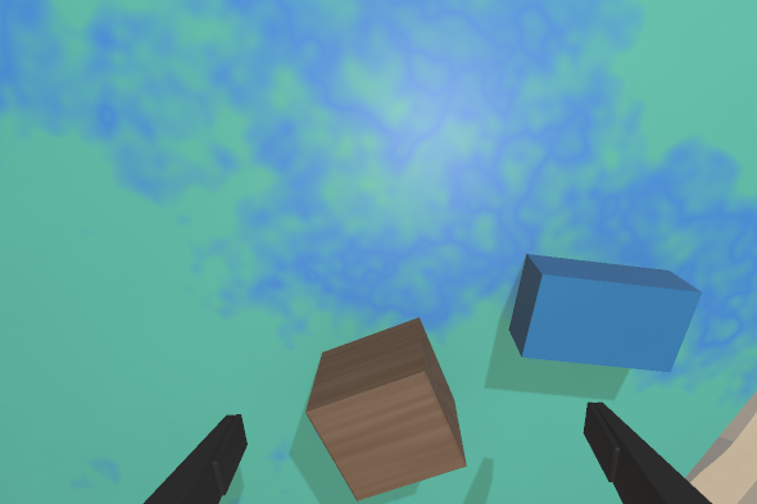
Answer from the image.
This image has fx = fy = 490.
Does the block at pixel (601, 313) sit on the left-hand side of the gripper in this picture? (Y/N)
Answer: N
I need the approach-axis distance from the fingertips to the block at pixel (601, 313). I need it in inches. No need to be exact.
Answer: It's 1in.
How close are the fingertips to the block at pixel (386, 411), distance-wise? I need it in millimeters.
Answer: My estimate: 12mm.
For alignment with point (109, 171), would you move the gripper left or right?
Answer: I'd say left.
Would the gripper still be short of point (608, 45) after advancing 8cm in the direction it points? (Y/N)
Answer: N
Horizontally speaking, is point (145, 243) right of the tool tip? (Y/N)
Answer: N
